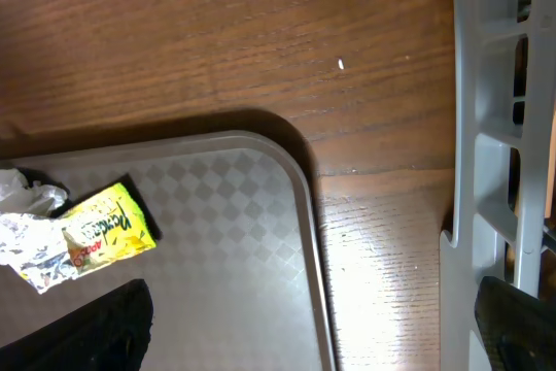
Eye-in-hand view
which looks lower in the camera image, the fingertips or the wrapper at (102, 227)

the fingertips

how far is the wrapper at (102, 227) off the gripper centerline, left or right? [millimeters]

left: 161

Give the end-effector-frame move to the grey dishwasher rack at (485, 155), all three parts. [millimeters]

right: 83, up: 19, forward: 75

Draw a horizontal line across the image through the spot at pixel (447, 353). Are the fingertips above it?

yes

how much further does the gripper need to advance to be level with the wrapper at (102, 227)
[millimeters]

150

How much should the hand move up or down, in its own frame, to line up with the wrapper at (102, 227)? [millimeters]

down: 68

